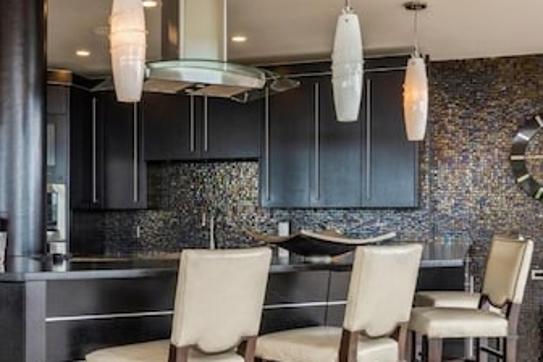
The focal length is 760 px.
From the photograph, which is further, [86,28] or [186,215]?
[186,215]

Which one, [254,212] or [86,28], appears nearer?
[86,28]

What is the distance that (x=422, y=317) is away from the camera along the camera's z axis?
3.70 m

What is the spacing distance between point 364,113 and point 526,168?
131 centimetres

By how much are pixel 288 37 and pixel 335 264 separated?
2567 mm

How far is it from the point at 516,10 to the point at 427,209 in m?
1.90

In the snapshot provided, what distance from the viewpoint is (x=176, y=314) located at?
2.44m

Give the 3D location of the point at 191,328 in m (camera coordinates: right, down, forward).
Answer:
(-0.26, 0.48, 2.46)

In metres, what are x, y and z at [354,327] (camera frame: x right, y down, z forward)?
(0.30, 0.54, 2.80)

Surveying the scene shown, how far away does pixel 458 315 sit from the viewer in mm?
3684

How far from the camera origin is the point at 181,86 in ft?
12.4

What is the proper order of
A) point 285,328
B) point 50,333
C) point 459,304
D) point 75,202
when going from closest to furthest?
1. point 50,333
2. point 285,328
3. point 459,304
4. point 75,202

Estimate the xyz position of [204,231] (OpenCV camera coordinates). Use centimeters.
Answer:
(-59, 45, 665)

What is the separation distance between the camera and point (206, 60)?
3.61m

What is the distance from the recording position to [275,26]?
5110 mm

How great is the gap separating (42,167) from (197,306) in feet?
4.78

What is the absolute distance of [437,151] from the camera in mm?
6174

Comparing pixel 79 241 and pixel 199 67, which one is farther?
pixel 79 241

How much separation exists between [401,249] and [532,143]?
135 inches

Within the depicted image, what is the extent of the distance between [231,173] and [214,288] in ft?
13.6

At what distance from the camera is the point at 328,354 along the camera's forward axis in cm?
285

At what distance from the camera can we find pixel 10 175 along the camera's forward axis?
3423 millimetres

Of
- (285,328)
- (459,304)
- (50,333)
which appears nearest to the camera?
(50,333)
